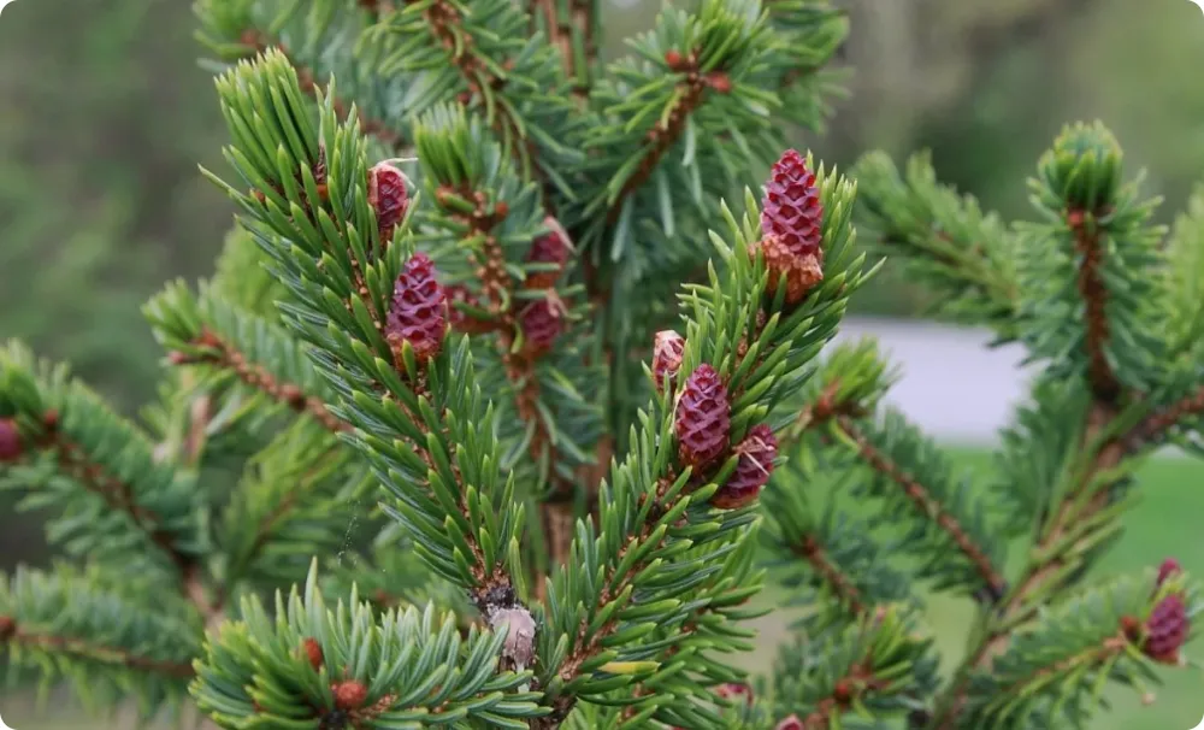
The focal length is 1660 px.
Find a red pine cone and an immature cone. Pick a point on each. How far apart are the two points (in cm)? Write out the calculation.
Red pine cone: at (418, 310), depth: about 27.0 cm
Immature cone: at (792, 227), depth: about 26.6 cm
Gap in the image plane: about 6.2 cm
Depth gap = 27.0 - 26.6 = 0.4 cm
Distance = sqrt(gap in the image plane^2 + depth gap^2) = sqrt(6.2^2 + 0.4^2) = 6.2 cm
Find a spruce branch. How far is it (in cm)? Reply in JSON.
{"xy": [377, 333], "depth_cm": 27.2}
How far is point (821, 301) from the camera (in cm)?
26.9
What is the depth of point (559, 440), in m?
0.39
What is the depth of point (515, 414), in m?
0.39
